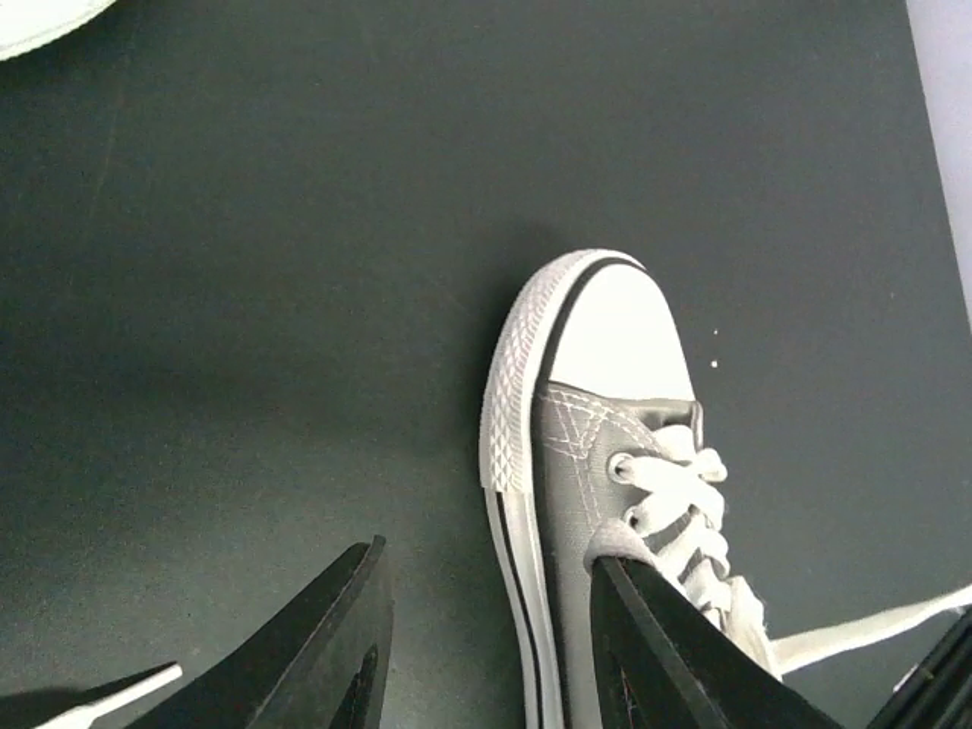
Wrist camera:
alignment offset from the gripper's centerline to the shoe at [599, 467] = right by 3.2 cm and down by 3.2 cm
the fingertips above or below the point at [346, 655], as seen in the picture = above
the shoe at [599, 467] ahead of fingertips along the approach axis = 7.7 cm
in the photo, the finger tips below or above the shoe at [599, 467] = below
